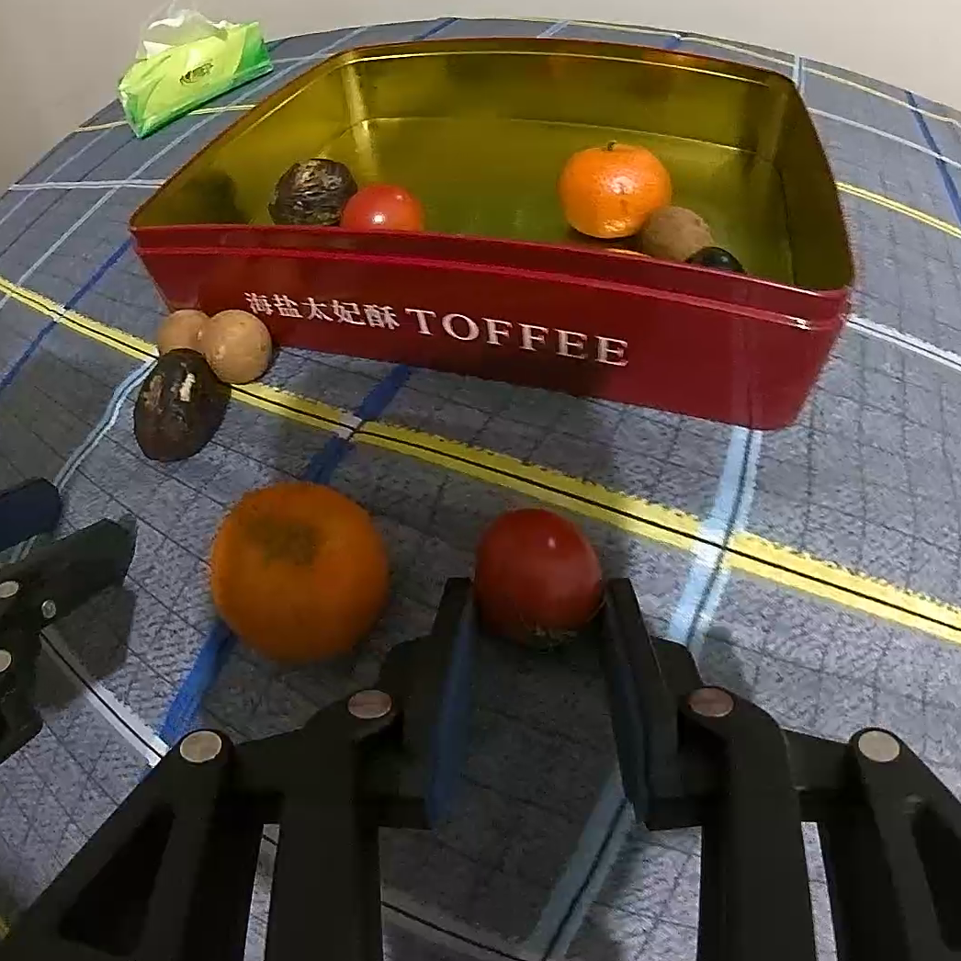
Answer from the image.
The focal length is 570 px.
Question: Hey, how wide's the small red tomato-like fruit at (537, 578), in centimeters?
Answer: about 2.7 centimeters

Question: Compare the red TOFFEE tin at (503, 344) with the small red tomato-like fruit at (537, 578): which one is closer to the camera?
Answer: the small red tomato-like fruit

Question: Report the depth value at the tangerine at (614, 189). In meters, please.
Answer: about 0.178 meters

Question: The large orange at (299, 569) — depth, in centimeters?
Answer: about 10.4 centimeters

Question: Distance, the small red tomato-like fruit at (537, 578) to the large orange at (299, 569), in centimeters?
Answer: about 4.8 centimeters

